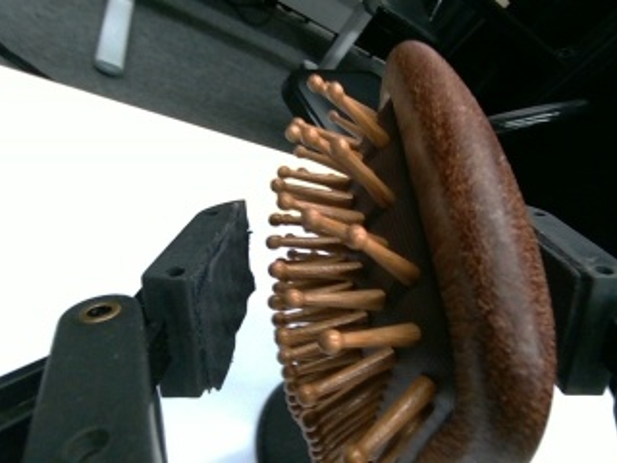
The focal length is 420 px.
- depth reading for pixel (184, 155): 33.7 centimetres
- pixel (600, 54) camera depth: 106.7 centimetres
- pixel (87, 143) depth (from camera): 29.6 centimetres
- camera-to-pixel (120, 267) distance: 23.9 centimetres
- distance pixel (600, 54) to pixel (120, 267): 131.9 centimetres
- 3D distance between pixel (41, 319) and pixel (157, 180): 13.2 centimetres
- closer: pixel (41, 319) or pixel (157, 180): pixel (41, 319)
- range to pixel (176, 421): 21.0 centimetres
